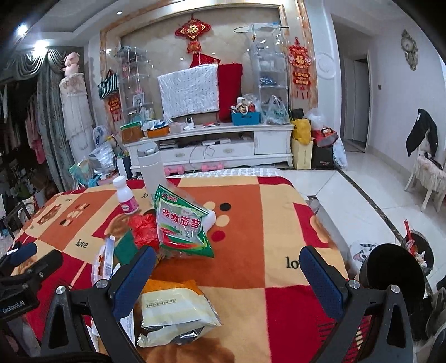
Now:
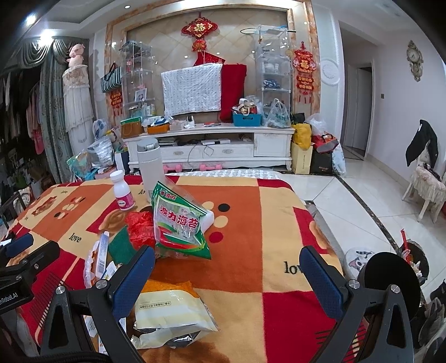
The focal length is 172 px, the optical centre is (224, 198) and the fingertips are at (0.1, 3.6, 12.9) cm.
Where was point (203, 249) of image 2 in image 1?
[206, 247]
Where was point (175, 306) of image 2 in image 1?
[180, 303]
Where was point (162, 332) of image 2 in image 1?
[168, 329]
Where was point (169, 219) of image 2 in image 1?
[172, 220]
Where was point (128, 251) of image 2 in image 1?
[133, 253]
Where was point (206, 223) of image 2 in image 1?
[209, 223]
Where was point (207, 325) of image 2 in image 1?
[210, 320]
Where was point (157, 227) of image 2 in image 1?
[160, 229]
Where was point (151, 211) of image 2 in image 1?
[154, 214]
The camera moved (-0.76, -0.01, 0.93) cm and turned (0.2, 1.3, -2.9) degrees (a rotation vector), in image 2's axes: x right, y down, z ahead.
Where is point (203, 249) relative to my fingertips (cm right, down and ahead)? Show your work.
Match in image 1: (206, 247)
Lens distortion: small
Corrected for the turn = (206, 247) rotated by (-0.2, -1.3, 2.9) degrees = (200, 247)
Disparity in x = 200 - 203 = -3 px, too small to triangulate
Depth ≈ 27.3 cm
Right of the camera ≈ -3.4 cm
Down from the camera ≈ 8.4 cm
Offset = (right, down, depth) - fingertips = (-3.4, 8.4, 27.3) - (0.1, 3.6, 12.9) = (-3.5, 4.8, 14.4) cm
Is that point where the fingertips would close? no
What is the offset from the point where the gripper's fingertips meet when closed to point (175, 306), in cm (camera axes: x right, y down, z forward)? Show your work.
Match in image 1: (180, 303)
Lens distortion: too large to triangulate
Depth ≈ 17.2 cm
Right of the camera ≈ -5.9 cm
Down from the camera ≈ 13.0 cm
Offset = (right, down, depth) - fingertips = (-5.9, 13.0, 17.2) - (0.1, 3.6, 12.9) = (-6.0, 9.4, 4.3) cm
Is that point where the fingertips would close? no
